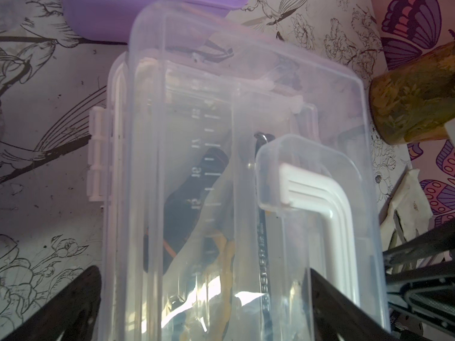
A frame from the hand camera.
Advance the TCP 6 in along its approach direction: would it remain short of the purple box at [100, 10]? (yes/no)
no
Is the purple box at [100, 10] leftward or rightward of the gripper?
left
